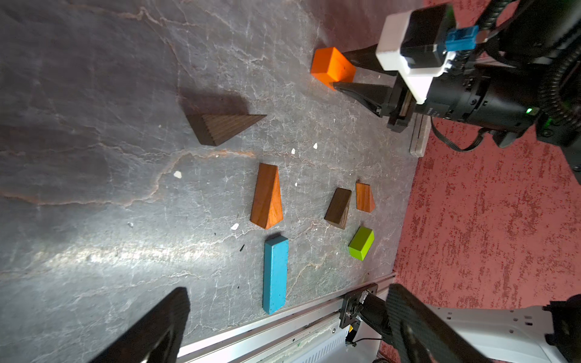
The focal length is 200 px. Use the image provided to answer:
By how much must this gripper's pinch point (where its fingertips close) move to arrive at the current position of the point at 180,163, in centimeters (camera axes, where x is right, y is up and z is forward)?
(-9.2, 6.3, 7.8)

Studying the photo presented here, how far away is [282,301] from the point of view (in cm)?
27.6

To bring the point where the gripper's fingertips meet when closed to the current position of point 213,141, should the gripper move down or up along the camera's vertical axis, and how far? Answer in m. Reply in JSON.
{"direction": "up", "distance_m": 0.079}

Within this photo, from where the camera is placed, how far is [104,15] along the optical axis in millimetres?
128

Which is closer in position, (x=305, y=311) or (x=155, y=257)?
(x=155, y=257)

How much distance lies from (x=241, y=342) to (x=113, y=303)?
0.531 ft

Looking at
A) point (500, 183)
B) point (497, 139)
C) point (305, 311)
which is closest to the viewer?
point (497, 139)

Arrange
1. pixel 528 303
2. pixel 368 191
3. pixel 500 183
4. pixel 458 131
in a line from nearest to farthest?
pixel 368 191 < pixel 528 303 < pixel 500 183 < pixel 458 131

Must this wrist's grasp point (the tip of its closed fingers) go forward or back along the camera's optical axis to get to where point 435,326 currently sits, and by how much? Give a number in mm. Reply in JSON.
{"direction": "back", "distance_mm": 27}

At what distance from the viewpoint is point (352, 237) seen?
448mm

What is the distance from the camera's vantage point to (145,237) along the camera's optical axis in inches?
6.42

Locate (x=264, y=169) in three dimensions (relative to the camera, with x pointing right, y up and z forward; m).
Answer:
(-0.026, 0.011, 0.227)

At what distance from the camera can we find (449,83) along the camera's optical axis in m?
0.215

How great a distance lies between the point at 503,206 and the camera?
0.612 metres

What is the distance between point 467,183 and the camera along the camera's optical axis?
2.223ft

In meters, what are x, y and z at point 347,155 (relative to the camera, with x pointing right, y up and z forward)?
(0.110, 0.043, 0.377)

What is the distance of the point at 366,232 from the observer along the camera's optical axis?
447 mm

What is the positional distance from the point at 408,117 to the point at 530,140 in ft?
2.260

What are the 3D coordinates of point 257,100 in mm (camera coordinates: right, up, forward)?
(-33, 80, 219)

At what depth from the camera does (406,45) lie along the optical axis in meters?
0.156

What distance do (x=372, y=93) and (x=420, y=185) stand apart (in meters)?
0.665

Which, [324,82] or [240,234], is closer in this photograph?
[240,234]

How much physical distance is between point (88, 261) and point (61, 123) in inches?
3.42

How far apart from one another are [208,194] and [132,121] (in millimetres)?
80

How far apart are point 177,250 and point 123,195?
0.205 feet

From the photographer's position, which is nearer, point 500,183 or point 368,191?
point 368,191

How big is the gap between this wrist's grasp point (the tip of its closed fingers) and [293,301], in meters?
0.262
